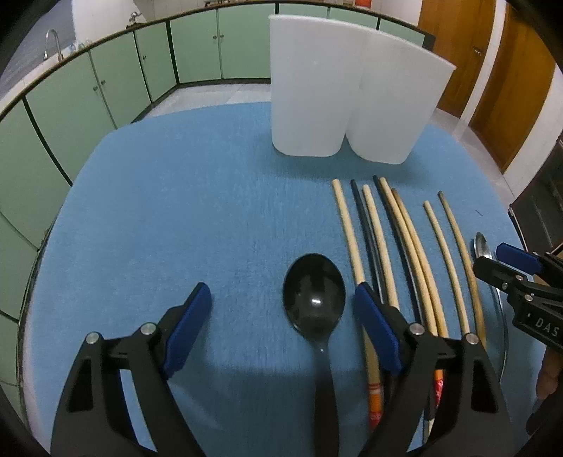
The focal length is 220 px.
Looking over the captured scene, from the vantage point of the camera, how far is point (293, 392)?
0.313 feet

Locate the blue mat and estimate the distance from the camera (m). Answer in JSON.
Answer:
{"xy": [169, 211], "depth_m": 0.157}

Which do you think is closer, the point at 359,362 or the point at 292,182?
the point at 359,362

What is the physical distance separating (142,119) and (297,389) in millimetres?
1786

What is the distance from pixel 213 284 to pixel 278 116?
0.139m

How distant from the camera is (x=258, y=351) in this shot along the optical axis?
10.8 cm

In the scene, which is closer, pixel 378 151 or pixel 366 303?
pixel 366 303

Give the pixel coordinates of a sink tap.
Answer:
[57,45]

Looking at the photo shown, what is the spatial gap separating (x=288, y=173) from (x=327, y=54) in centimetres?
10.5

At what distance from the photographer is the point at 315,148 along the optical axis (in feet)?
0.608

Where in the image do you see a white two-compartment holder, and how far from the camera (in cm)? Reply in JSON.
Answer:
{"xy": [334, 88], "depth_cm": 12.8}

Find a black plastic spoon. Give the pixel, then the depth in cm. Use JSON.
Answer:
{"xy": [314, 294], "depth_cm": 10.9}

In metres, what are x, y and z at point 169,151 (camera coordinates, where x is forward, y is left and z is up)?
(0.198, 0.122, 0.085)

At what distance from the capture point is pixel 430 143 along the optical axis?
0.237 meters

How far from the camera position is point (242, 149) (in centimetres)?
19.9

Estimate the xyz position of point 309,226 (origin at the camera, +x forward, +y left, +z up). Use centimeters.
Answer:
(15.3, -1.9, 0.3)

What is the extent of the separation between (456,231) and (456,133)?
2.117 metres

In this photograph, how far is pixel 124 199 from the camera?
163 millimetres

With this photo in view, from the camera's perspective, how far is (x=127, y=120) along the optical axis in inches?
41.07

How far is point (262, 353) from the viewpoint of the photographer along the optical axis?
0.353ft
